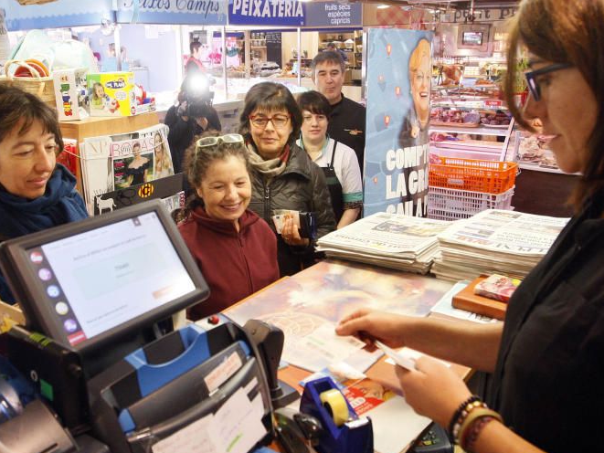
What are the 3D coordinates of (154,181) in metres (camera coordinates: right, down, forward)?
(-0.75, -0.23, 2.92)

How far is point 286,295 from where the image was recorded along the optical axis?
2226 millimetres

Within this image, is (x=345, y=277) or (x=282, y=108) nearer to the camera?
(x=345, y=277)

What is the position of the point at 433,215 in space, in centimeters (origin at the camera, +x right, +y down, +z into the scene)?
(95, -7, 431)

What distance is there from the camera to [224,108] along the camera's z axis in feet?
22.1

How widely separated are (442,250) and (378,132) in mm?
1150

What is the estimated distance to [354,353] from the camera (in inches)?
70.6

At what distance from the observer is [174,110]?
17.4ft

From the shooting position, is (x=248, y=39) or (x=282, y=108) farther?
(x=248, y=39)

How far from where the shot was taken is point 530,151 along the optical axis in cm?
548

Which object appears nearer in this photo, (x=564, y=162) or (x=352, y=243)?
(x=564, y=162)

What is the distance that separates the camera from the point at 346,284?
7.75ft

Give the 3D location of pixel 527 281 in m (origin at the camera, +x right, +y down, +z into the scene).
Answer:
(0.44, 0.11, 1.18)

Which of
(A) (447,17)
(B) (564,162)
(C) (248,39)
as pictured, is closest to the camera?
(B) (564,162)

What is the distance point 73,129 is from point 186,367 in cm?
250

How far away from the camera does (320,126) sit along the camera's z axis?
3573mm

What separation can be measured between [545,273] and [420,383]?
316 mm

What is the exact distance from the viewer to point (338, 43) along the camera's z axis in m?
10.9

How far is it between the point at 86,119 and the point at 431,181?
2.35 metres

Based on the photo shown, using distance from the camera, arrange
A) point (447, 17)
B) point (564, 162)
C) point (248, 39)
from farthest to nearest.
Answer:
point (248, 39)
point (447, 17)
point (564, 162)

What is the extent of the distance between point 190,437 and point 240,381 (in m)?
0.17

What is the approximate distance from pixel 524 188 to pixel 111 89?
381cm

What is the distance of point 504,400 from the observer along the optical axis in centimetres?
110
